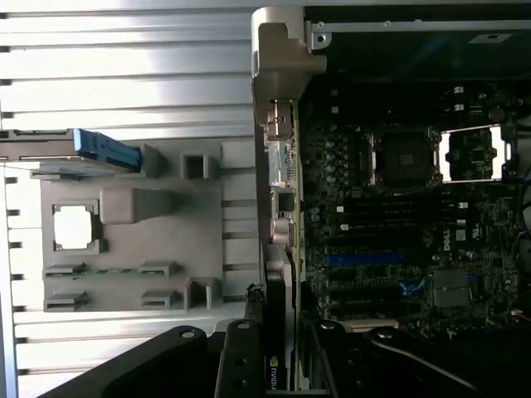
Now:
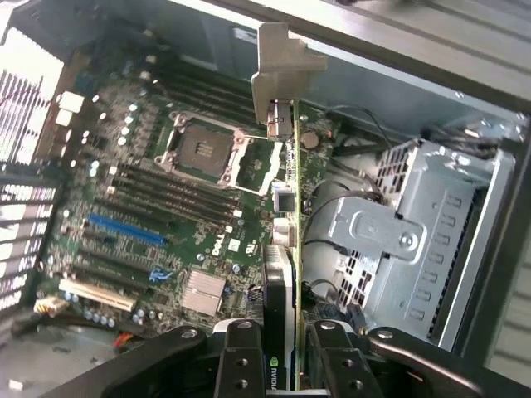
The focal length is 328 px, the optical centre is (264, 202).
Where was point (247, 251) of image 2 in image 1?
[474, 236]
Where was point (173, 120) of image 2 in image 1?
[369, 142]
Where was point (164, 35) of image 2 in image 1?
[358, 65]
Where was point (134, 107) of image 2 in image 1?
[330, 143]
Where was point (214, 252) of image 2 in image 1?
[445, 248]
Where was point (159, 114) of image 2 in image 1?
[355, 141]
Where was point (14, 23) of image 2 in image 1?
hidden
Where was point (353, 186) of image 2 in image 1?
out of view
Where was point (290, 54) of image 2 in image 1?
moved
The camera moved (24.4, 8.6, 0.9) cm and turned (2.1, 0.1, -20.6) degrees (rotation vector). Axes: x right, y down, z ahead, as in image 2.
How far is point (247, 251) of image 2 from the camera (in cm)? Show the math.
Match in image 1: (474, 236)
Lens distortion: small
Without the rotation = (474, 236) rotated by (-2.1, -0.1, 20.6) degrees = (447, 320)
Parallax in x = 447 - 247 = 200 px
Pixels from centre = 447 - 264 = 183 px
Depth = (focal length * move right - pixels from centre * move ahead) / parallax = (328 * 24.4 - 183 * 0.9) / 200 = (8003.2 - 164.7) / 200 = 7838.5 / 200 = 39.2 cm
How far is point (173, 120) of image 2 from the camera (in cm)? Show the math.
Match in image 1: (369, 142)
Lens distortion: small
Without the rotation = (369, 142) rotated by (-2.1, -0.1, 20.6) degrees = (380, 195)
Parallax in x = 380 - 173 = 207 px
Pixels from centre = 380 - 264 = 116 px
Depth = (focal length * move right - pixels from centre * move ahead) / parallax = (328 * 24.4 - 116 * 0.9) / 207 = (8003.2 - 104.4) / 207 = 7898.8 / 207 = 38.2 cm
